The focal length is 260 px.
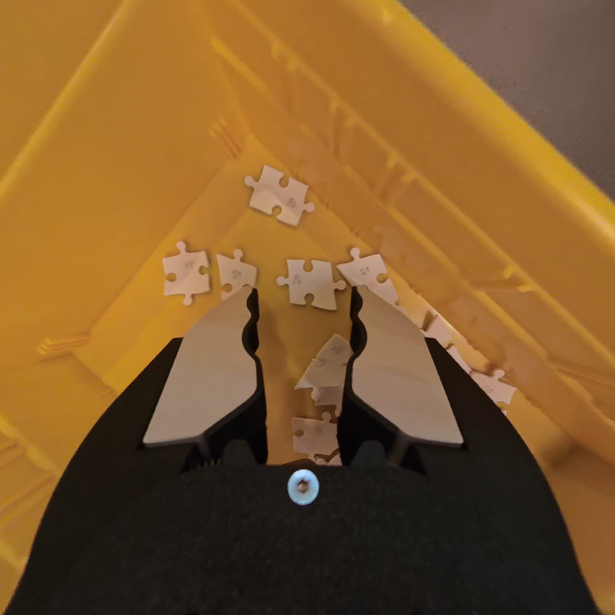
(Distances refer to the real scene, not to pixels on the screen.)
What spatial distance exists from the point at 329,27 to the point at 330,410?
6.35 inches

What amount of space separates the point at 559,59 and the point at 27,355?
1.082 feet

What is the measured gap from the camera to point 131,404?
68 mm

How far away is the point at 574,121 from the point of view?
133 millimetres

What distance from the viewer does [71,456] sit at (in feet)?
0.448

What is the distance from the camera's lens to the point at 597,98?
5.17 inches

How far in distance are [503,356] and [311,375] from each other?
9.9cm

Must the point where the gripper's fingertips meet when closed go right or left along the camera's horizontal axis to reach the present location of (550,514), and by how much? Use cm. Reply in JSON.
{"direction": "right", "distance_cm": 4.7}

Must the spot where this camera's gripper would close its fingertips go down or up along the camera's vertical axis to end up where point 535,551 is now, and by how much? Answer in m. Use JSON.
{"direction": "down", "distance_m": 0.052}

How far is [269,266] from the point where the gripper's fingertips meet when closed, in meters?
0.028

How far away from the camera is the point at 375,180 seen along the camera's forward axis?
87mm

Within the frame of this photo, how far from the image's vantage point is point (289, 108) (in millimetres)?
91

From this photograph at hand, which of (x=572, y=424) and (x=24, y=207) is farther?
(x=572, y=424)

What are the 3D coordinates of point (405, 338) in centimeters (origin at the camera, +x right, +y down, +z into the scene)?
(3.5, 1.1, 9.1)

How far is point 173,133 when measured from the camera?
0.380ft

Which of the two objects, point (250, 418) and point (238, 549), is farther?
point (250, 418)

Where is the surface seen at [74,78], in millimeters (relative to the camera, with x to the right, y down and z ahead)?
(-72, -71, 80)

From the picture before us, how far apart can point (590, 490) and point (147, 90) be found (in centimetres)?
26.9

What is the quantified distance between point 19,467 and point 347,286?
0.601 ft

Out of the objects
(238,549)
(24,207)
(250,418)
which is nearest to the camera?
(238,549)

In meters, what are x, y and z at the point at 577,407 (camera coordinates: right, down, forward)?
(0.115, 0.043, 0.110)

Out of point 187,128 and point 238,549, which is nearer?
point 238,549

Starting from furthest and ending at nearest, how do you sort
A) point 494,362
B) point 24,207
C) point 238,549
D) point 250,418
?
point 494,362, point 24,207, point 250,418, point 238,549

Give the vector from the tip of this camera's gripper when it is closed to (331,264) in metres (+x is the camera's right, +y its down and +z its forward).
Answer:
(0.015, -0.015, 0.007)

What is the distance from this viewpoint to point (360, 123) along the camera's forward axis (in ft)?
0.234

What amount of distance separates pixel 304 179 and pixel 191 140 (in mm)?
58

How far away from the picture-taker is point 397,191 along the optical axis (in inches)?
3.23
